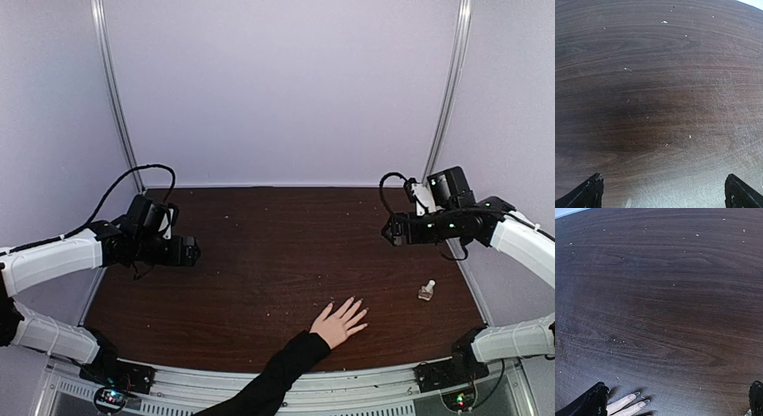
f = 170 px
In the wrist camera image, what side-to-side and up-down translation aligns the tool tip with the nails seen at column 636, row 394 in centimetres? A rough figure will do.
left 7, down 17
Report the distance the nails seen at column 636, row 394 lies ahead of the fingertips along the gripper's heading. I need it in centimetres. A rough figure will do. Digits only.
12
